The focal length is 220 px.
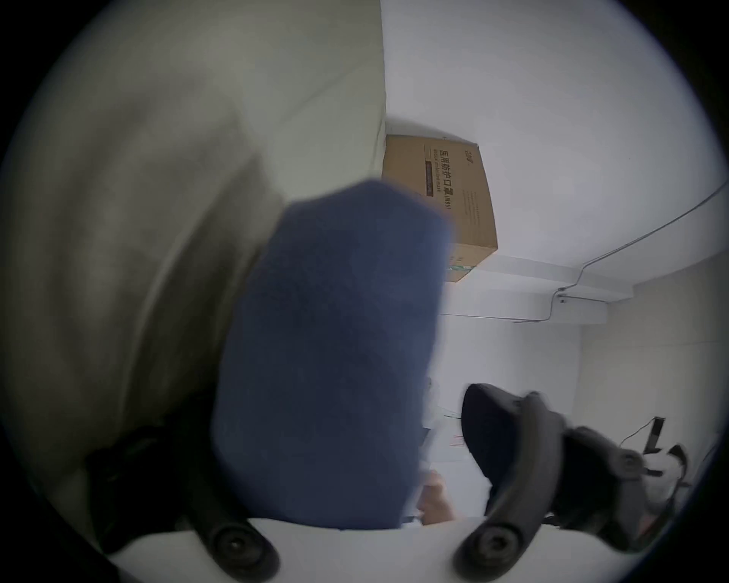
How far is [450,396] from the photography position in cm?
276.3

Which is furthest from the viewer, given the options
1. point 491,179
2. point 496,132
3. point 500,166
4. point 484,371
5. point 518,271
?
point 484,371

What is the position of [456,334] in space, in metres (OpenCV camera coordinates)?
(1.358, 0.632, 2.990)

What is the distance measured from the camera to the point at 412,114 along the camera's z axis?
765 mm

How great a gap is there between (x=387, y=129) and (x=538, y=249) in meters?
1.918

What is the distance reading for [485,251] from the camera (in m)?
0.782

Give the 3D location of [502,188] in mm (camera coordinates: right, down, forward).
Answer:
(906, -681, 1124)

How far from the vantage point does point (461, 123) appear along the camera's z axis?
2.485ft

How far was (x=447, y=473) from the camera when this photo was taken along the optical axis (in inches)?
89.41

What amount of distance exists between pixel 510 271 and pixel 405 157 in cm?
215.4

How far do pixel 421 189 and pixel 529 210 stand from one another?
43.73 inches

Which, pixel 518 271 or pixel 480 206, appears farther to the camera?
pixel 518 271

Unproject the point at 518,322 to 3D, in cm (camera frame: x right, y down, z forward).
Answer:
(252.1, 48.7, 295.9)

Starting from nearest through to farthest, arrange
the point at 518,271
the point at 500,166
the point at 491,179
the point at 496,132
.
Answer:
the point at 496,132, the point at 500,166, the point at 491,179, the point at 518,271

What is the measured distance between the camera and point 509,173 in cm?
97.8

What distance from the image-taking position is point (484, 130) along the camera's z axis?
2.475ft

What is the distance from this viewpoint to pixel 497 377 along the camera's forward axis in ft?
9.105

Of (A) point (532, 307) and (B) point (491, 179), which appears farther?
(A) point (532, 307)

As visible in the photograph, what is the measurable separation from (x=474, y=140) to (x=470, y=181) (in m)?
0.290

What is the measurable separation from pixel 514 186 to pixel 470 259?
2.460ft

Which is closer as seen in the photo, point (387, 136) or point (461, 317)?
point (387, 136)

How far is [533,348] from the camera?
111.30 inches

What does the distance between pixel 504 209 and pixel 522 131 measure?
737 mm
